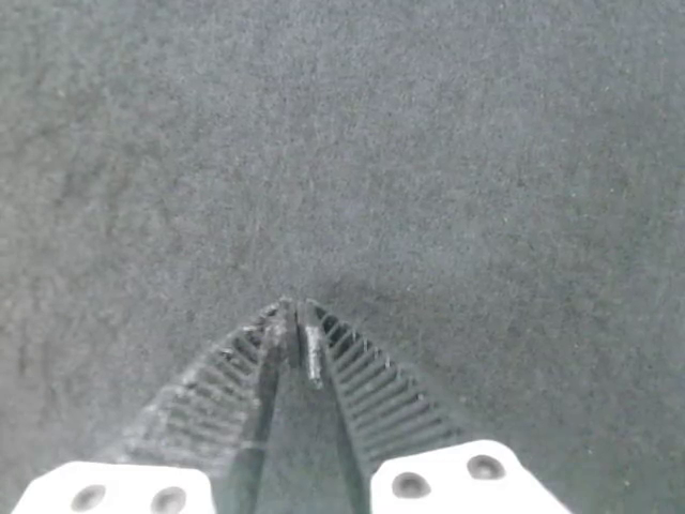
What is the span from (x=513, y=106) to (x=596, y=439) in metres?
0.096

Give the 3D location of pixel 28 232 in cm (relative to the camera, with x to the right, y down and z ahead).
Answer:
(-8.1, -0.4, 12.9)

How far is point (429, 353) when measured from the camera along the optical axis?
134mm

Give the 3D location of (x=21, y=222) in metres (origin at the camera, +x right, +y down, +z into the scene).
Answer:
(-0.083, -0.007, 0.129)

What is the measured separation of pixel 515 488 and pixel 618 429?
8.6cm

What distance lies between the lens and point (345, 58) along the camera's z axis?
0.441ft

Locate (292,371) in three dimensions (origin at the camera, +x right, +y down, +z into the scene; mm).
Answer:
(-12, 33, 131)

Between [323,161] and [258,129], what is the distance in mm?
20

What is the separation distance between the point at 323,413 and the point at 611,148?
11.0 cm

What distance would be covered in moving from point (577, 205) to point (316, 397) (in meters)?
0.091

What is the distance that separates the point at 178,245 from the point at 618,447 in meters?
0.134

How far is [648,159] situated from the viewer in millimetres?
139

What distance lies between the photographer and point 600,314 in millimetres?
137

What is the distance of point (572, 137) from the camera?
13.8 centimetres

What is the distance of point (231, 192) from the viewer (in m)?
0.132

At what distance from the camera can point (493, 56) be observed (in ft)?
0.449

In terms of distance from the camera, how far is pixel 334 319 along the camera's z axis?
0.385ft

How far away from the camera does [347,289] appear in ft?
0.439
